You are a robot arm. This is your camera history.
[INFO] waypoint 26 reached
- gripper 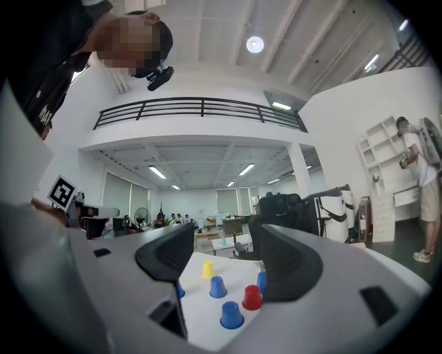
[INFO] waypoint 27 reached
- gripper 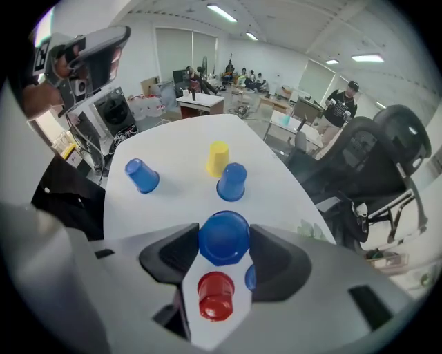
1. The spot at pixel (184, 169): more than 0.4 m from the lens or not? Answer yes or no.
no
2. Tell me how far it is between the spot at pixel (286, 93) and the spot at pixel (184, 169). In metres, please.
6.63 m
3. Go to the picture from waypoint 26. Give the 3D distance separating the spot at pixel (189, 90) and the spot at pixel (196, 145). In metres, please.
1.68 m
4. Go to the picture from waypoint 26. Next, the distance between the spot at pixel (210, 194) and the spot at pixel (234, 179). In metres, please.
1.76 m
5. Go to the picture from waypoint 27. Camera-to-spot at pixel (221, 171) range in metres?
0.27 m
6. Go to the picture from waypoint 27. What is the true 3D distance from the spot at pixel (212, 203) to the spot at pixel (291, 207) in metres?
0.21 m
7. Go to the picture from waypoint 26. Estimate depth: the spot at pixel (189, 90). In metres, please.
2.42 m
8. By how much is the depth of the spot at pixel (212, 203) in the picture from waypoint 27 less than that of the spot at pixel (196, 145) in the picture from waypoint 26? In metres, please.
2.22 m
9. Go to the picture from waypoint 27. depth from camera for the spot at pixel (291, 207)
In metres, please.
0.25 m
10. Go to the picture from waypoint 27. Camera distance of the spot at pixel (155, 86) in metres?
1.94 m
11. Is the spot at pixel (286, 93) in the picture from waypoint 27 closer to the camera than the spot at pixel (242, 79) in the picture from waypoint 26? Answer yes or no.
no
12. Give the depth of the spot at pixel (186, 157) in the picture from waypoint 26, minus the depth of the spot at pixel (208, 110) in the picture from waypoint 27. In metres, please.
1.79 m
